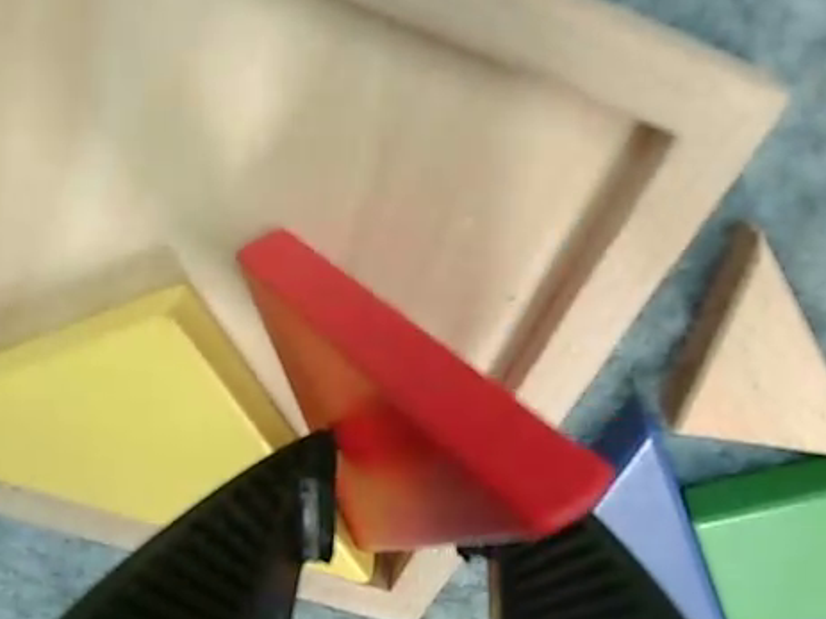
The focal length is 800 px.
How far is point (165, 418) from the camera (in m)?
0.13
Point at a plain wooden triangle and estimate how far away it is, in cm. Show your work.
Location: (766, 370)
Edge pixels: (664, 410), (813, 337)
Apparent size = √((813 - 664)² + (410 - 337)²) = 166 px
True size ≈ 2.4 cm
Depth = focal length × true size / apparent size = 800 × 2.4 / 166 = 11.6 cm
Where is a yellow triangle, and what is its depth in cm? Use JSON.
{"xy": [72, 407], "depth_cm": 13.1}
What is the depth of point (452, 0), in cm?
9.3
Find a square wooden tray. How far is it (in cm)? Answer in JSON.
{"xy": [694, 93], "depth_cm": 9.7}
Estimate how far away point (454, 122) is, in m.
0.11
